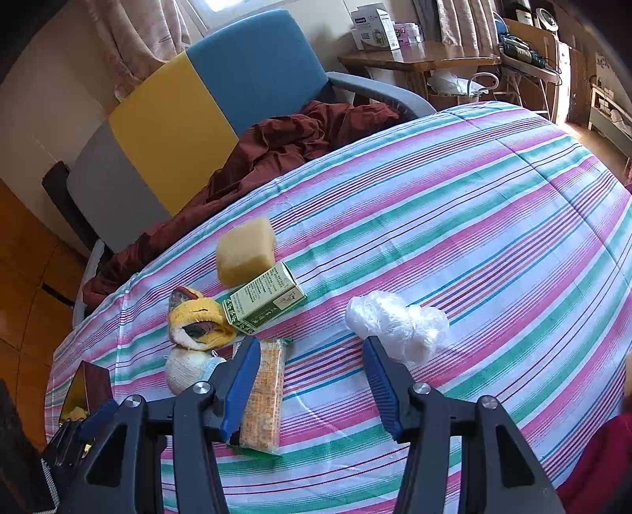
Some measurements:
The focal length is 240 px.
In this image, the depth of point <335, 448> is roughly 5.8 inches.
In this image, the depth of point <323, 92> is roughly 25.4 inches.
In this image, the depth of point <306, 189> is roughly 12.0 inches.
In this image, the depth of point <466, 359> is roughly 5.7 inches.
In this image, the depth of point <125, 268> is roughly 16.5 inches.
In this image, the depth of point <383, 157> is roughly 11.4 inches.
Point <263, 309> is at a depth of 8.2 inches.
